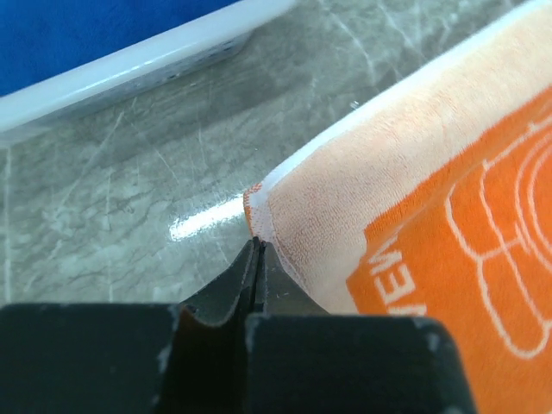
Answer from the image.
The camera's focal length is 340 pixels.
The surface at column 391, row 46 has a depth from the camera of 10.2 in.
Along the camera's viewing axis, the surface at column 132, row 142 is 9.9 in out.
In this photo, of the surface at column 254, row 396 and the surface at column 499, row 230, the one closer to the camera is the surface at column 254, row 396.
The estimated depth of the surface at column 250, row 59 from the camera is 10.1 in.
